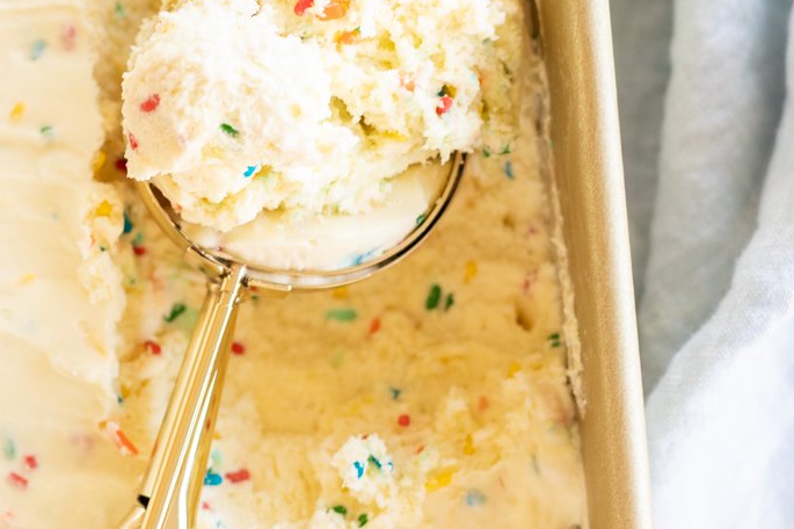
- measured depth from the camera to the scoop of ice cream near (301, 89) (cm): 35.2
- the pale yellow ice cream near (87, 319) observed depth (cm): 37.4
